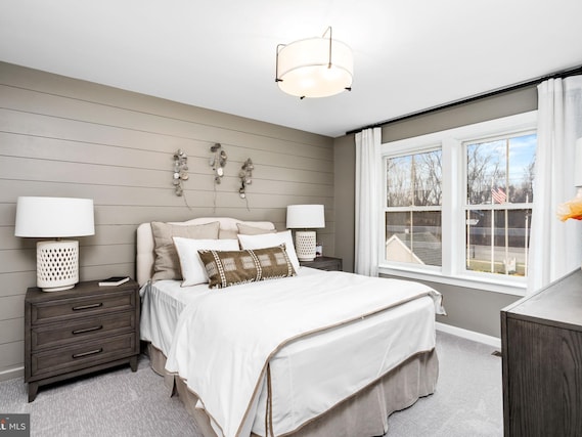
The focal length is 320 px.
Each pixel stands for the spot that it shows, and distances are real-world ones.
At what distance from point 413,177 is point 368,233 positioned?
2.94 feet

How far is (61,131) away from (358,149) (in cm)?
330

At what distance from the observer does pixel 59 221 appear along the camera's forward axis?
2.26 m

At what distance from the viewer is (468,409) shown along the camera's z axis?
212 centimetres

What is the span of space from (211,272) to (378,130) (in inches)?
110

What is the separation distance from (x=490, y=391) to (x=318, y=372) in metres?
1.63

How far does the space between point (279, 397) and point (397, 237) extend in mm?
3242

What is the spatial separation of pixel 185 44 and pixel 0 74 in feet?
4.93

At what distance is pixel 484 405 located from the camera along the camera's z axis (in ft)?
7.10

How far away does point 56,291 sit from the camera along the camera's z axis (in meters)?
2.37

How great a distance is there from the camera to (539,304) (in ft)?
3.58

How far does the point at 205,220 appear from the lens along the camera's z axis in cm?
338

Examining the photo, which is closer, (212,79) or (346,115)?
(212,79)

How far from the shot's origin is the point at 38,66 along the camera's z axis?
2536mm

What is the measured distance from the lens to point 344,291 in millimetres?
2248

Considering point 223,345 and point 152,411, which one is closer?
point 223,345

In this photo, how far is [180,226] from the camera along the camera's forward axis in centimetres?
306

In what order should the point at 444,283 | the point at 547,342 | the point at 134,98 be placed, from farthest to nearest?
the point at 444,283 → the point at 134,98 → the point at 547,342

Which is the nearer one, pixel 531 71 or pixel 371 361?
pixel 371 361

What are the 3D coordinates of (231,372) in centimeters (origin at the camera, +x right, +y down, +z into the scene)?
(-27, 69, 146)

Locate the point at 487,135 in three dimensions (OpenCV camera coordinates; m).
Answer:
(2.00, -0.84, 3.32)

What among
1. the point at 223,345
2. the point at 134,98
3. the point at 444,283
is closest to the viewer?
the point at 223,345

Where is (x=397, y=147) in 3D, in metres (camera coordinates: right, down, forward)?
(1.31, -0.87, 4.00)
